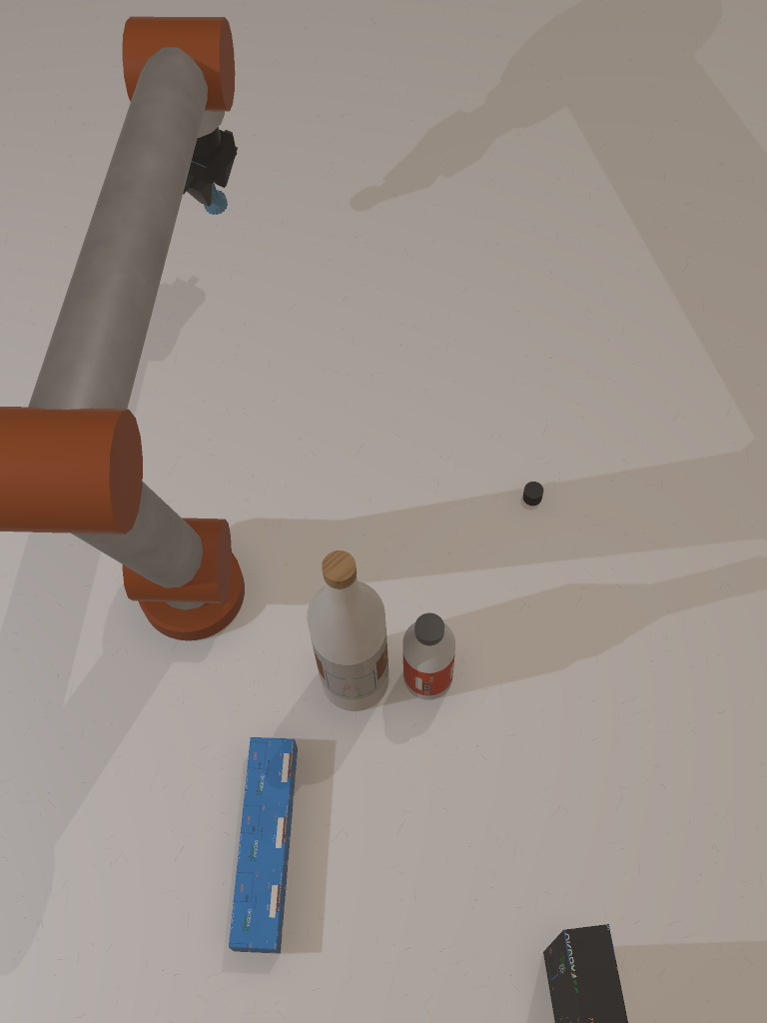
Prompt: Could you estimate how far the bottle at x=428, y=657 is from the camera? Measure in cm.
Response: 113.4

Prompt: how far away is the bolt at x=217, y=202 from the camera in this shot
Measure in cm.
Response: 136.2

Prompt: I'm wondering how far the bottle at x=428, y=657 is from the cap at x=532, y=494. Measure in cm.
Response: 28.9

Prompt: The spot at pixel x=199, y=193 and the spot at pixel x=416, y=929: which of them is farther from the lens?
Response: spot at pixel x=199, y=193

